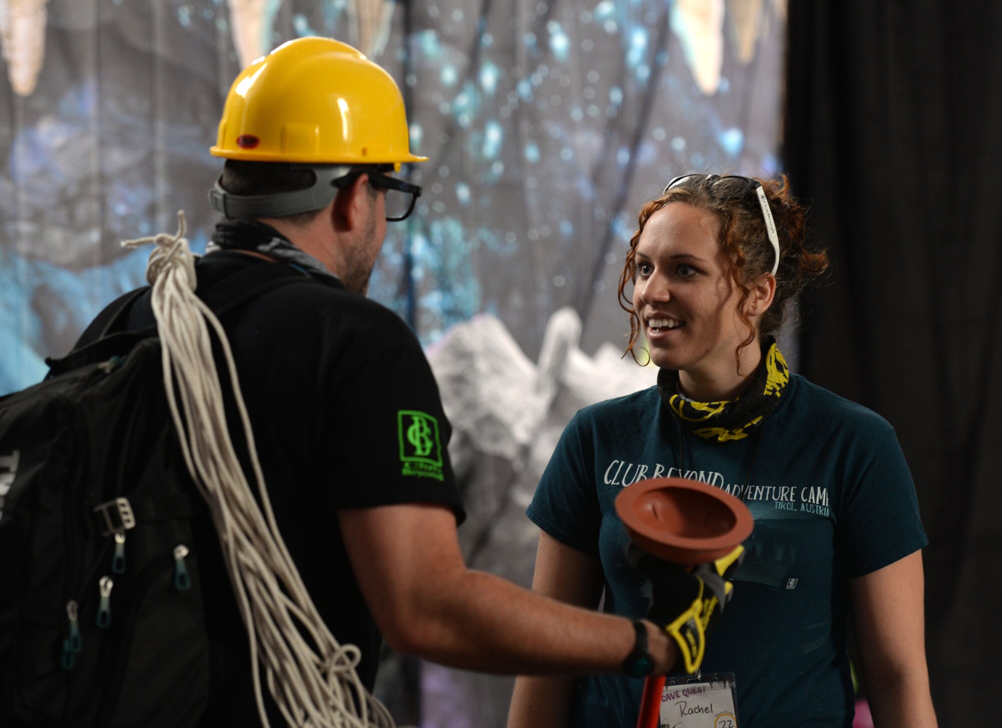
I need the actual distance from the yellow hard hat at pixel (x=315, y=109) to the safety glasses at pixel (x=736, y=193), not the on-screen one. Answer in a sentence.
=> The direct distance between the yellow hard hat at pixel (x=315, y=109) and the safety glasses at pixel (x=736, y=193) works out to 0.63 metres.
Give me the depth of the yellow hard hat at pixel (x=315, y=109). Answer in a sentence.
=> From the viewpoint of this photo, the yellow hard hat at pixel (x=315, y=109) is 1.66 metres away.
depth from camera for the safety glasses at pixel (x=736, y=193)
Answer in a sentence.
=> The safety glasses at pixel (x=736, y=193) sits 1.94 metres from the camera.
